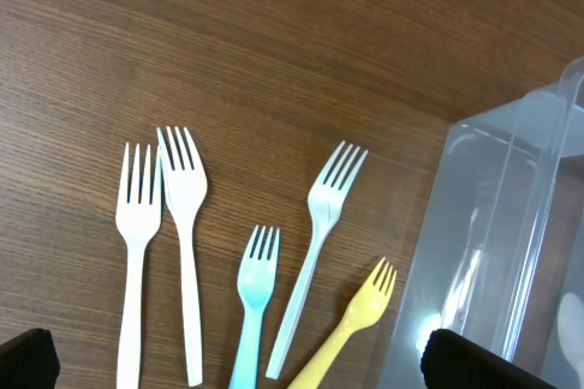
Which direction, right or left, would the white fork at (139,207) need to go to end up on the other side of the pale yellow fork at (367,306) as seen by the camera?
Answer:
right
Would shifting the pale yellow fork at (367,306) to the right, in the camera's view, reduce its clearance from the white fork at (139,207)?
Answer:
no
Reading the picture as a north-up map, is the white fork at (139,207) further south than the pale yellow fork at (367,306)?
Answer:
no
